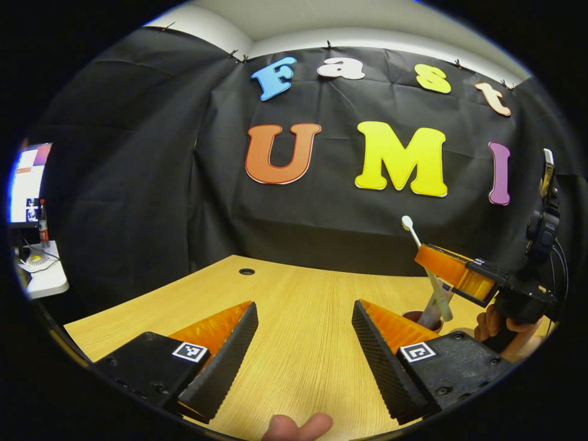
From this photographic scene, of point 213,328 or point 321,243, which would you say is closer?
point 213,328

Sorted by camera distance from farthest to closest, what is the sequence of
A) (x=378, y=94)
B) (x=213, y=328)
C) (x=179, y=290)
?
1. (x=378, y=94)
2. (x=179, y=290)
3. (x=213, y=328)

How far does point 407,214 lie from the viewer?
0.60 m

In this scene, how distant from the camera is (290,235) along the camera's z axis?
69.5 cm

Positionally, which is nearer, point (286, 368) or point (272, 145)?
point (286, 368)

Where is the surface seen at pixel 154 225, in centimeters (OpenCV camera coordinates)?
(-49.9, 1.8, 57.1)

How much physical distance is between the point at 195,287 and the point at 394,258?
24.80 inches

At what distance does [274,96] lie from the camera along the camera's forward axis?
0.70 metres

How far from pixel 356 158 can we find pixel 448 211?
410 mm

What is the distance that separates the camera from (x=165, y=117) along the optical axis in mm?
525

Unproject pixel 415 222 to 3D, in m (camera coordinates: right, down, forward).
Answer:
(0.424, 0.004, 0.592)

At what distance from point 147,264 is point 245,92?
916mm

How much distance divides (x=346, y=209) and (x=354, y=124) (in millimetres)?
377

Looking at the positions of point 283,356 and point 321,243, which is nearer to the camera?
point 283,356

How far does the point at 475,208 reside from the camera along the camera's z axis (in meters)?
0.51

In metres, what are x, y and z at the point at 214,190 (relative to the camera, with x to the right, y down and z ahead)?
(-0.311, -0.132, 0.715)

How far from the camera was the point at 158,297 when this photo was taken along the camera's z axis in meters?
0.32

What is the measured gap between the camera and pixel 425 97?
0.53 metres

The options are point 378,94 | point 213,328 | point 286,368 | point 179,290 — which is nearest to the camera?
point 213,328

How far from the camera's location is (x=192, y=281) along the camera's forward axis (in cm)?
43.5

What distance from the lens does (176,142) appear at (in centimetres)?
61.0

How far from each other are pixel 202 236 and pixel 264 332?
569 mm

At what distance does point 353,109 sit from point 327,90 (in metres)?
0.15
